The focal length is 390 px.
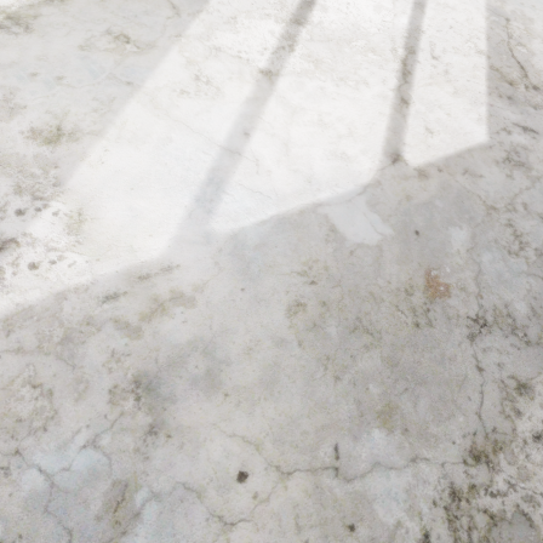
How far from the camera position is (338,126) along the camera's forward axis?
240cm

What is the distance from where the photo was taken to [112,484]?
4.41ft

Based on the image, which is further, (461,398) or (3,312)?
(461,398)

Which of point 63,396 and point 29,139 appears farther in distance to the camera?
point 29,139

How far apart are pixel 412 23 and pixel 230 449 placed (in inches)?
137

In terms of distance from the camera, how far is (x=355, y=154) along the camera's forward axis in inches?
91.2

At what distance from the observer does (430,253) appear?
6.87 ft

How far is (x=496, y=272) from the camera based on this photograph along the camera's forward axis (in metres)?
2.13

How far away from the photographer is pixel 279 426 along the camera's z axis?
1543mm

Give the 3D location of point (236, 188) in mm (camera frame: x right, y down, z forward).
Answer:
(-182, -441, 2010)

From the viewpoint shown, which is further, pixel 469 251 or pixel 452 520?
pixel 469 251

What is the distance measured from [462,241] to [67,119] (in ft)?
7.35

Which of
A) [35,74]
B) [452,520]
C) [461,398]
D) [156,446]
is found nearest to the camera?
[156,446]

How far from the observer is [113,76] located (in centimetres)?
218

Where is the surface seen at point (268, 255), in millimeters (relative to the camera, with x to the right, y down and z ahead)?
(-16, -84, 1872)

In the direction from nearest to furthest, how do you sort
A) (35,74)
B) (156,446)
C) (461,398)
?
1. (156,446)
2. (461,398)
3. (35,74)

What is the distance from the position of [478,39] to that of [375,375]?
320 cm

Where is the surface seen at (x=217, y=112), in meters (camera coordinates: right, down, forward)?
(-0.32, -0.94, 2.23)

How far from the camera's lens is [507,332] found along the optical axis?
1972 mm

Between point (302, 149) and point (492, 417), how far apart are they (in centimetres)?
164

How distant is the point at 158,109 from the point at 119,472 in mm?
1790

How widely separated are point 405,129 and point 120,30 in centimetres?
194

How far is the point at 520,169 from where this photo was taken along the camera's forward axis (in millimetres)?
2587
